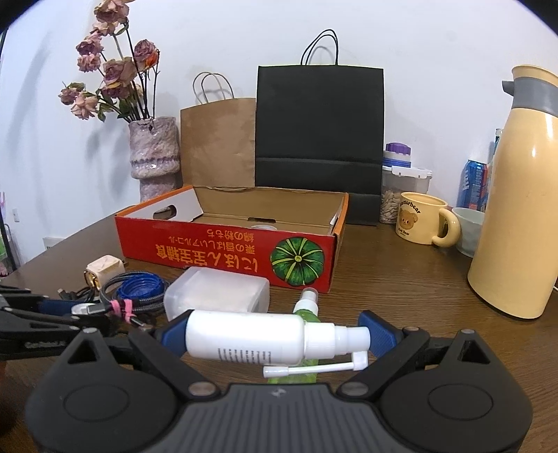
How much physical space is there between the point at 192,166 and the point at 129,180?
0.945 ft

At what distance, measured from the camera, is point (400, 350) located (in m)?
0.072

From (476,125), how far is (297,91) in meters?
0.472

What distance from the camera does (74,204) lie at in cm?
79.3

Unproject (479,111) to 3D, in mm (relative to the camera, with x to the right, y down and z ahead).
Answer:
(515, -363, 441)

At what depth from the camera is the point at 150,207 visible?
0.415 meters

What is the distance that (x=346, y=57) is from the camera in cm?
46.8

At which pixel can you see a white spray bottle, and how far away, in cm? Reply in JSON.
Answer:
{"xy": [251, 336], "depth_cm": 10.8}

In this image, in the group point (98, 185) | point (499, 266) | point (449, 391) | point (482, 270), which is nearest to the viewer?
point (449, 391)

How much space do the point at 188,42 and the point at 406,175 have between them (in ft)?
2.151

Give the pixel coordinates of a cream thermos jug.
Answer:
[516,226]

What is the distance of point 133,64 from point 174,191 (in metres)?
0.318

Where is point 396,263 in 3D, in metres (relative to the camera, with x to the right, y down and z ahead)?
(0.171, 0.017, 0.354)

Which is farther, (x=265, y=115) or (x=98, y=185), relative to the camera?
(x=98, y=185)

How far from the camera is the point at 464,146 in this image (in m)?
0.494

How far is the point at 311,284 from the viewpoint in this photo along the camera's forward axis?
0.942 ft

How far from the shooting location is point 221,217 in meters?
0.545

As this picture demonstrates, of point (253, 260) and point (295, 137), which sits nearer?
point (253, 260)

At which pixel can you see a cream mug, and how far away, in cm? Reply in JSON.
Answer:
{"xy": [423, 219], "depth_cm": 40.3}

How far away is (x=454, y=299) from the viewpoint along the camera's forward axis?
265 millimetres
